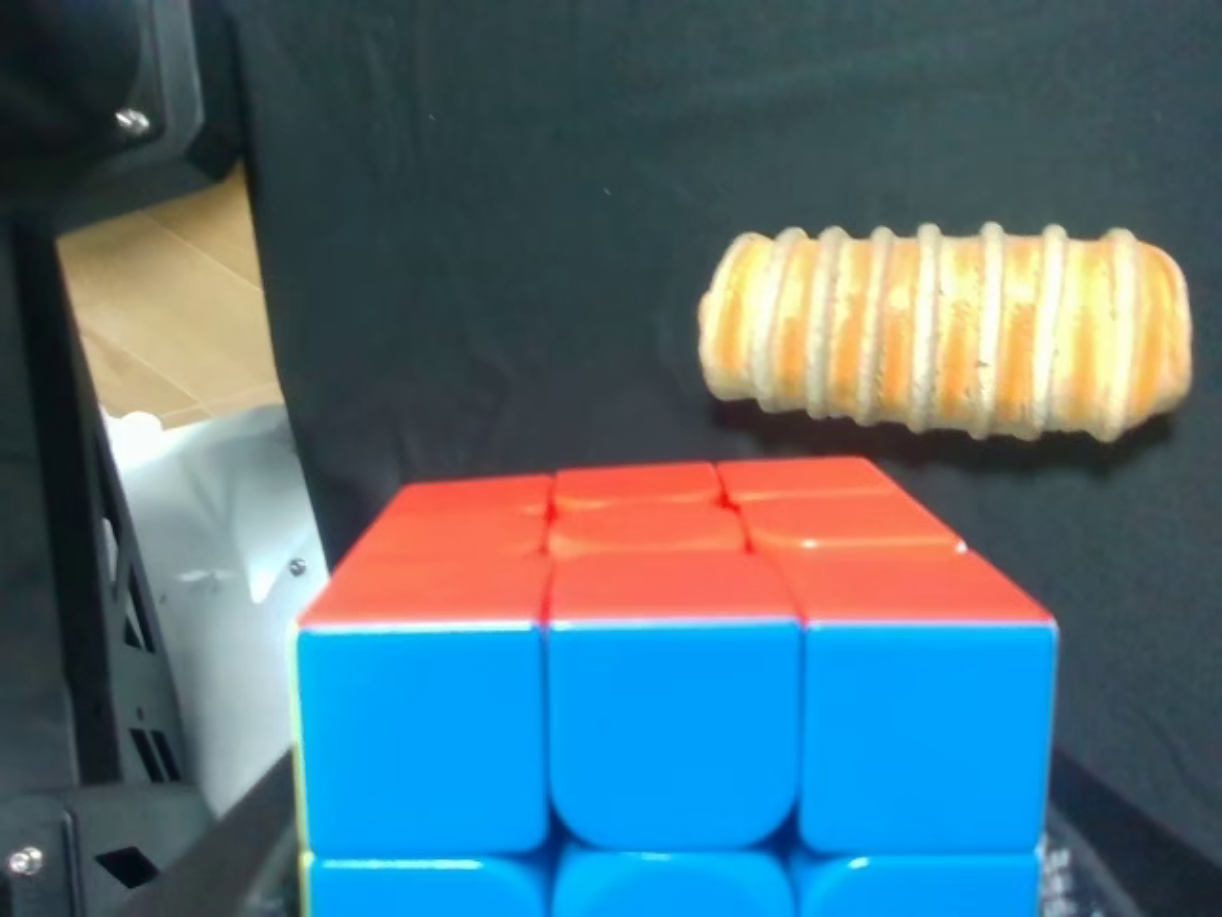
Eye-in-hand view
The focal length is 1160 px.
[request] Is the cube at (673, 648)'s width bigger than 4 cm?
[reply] no
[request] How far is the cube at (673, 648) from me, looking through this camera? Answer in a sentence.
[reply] It's 8.7 cm away.
